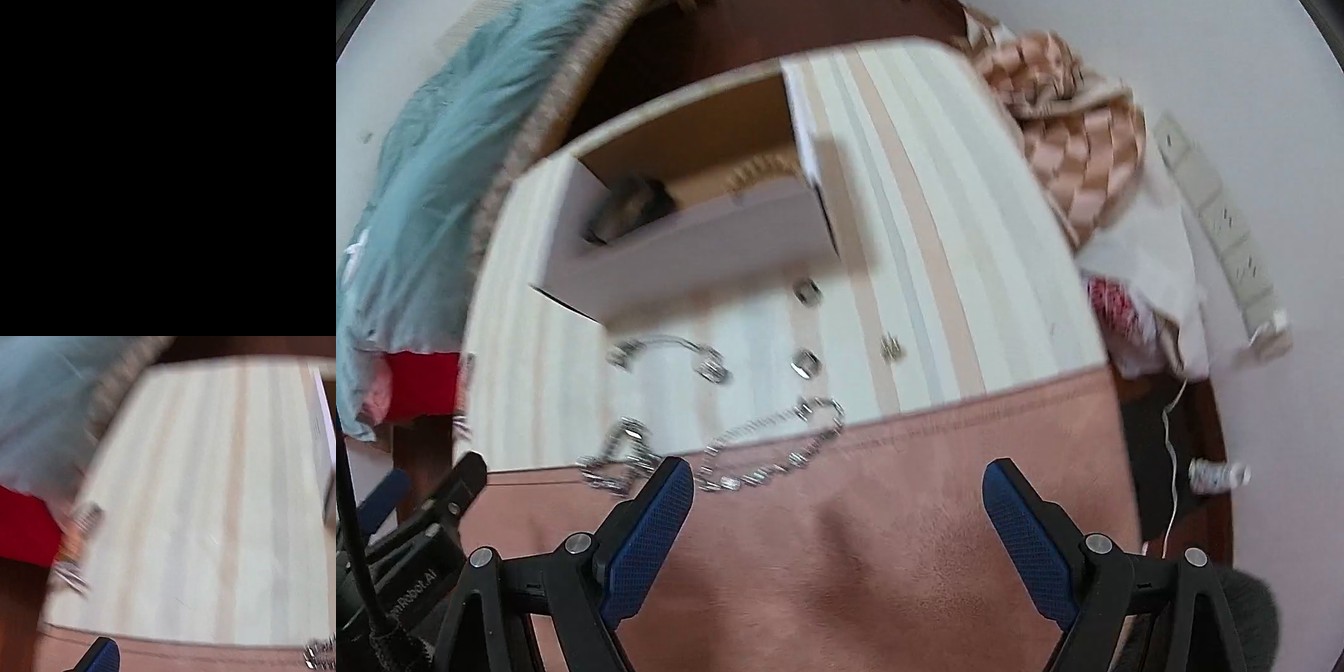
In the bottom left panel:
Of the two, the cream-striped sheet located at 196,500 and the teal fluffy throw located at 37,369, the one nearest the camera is the cream-striped sheet.
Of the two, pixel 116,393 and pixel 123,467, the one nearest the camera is pixel 123,467.
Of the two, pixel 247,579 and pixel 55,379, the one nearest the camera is pixel 247,579.
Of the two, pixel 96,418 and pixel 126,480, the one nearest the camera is pixel 126,480.
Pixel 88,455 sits 41.6 cm from the camera.
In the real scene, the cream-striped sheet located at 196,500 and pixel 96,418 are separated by 28.2 cm, point to point.
